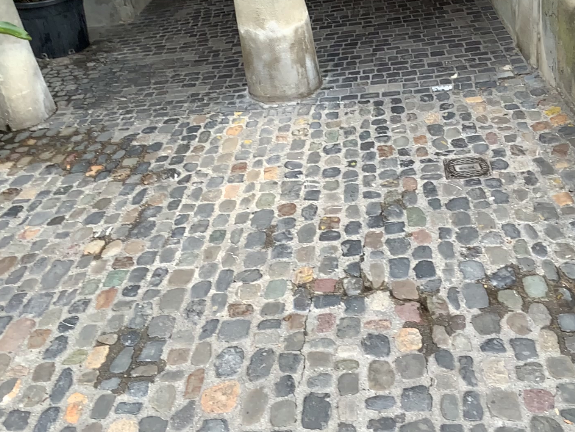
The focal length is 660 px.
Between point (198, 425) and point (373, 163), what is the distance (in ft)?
5.17

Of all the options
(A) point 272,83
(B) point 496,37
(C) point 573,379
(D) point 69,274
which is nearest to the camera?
(C) point 573,379

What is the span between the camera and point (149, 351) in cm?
226

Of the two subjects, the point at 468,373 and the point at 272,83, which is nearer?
the point at 468,373

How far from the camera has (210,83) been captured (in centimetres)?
427

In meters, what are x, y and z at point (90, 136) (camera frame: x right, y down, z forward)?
(-1.15, -0.47, 3.90)

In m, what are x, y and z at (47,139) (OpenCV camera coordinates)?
(-1.42, -0.46, 3.95)

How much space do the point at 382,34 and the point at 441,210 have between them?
216 cm

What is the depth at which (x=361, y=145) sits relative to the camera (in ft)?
10.7

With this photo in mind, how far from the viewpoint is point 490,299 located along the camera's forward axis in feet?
7.25

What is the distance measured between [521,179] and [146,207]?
1.70 metres

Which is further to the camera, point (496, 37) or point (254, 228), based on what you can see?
point (496, 37)

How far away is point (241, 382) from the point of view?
208cm

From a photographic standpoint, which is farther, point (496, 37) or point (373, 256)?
point (496, 37)

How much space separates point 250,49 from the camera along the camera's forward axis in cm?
377

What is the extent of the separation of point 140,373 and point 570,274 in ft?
4.90

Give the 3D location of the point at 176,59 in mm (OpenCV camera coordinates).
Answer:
(-804, -1141, 4788)

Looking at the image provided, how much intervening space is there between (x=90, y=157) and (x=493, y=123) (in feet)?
7.05

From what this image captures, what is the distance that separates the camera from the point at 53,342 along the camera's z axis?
2.37 m

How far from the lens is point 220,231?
9.31ft

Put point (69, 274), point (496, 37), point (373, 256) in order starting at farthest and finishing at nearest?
1. point (496, 37)
2. point (69, 274)
3. point (373, 256)

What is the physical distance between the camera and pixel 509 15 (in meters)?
4.15

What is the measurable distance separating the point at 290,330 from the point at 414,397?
0.51 meters
